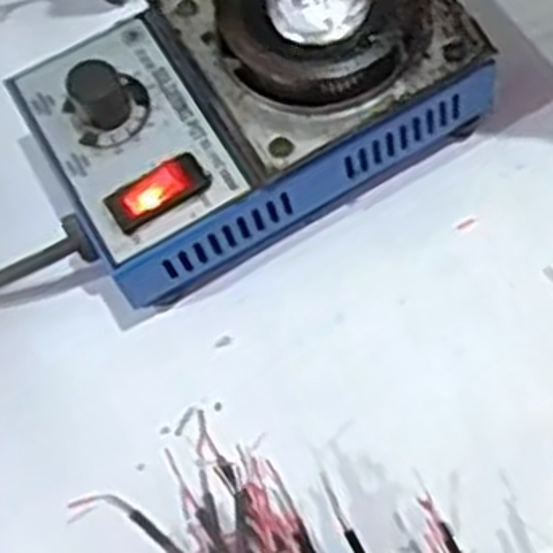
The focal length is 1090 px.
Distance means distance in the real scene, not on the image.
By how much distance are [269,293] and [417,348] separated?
2.23 inches

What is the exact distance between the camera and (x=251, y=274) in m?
0.396

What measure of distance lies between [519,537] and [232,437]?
0.100 metres

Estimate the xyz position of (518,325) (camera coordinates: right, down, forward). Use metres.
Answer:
(0.084, 0.017, 0.374)

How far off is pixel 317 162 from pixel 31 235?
114 mm

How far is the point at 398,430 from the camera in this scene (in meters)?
0.365

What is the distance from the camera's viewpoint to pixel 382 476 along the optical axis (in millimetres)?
361

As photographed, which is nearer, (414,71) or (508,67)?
(414,71)

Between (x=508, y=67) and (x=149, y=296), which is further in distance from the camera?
(x=508, y=67)

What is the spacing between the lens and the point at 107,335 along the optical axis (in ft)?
1.298

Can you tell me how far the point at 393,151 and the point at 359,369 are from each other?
0.078 m

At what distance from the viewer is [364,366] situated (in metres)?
0.376

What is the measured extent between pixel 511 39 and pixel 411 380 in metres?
0.146

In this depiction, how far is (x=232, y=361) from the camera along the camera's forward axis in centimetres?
38.5

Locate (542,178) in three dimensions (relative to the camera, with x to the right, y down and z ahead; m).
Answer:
(0.098, -0.036, 0.395)

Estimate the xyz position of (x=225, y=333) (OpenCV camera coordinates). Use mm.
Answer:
(-17, 20, 389)

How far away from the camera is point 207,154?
1.222ft

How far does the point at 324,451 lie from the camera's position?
1.203 feet

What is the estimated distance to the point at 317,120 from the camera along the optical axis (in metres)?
0.370

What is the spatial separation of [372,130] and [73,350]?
129 mm
